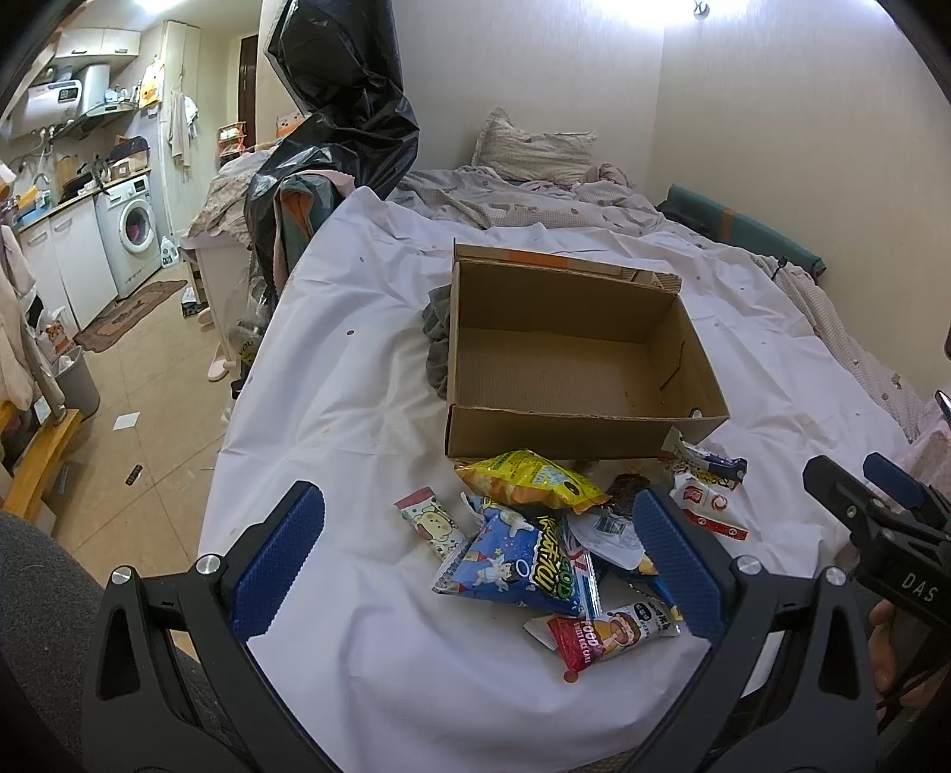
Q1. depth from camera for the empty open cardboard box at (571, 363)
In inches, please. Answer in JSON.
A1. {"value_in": 17.6}

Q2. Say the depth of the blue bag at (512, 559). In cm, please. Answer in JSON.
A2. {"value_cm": 21.1}

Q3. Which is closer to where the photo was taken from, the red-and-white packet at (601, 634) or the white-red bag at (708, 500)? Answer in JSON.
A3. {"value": "red-and-white packet"}

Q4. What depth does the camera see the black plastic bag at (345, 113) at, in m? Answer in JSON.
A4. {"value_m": 0.830}

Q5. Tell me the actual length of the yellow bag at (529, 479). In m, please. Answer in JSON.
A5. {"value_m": 0.116}

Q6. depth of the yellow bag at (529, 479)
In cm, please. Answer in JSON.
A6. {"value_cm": 25.7}

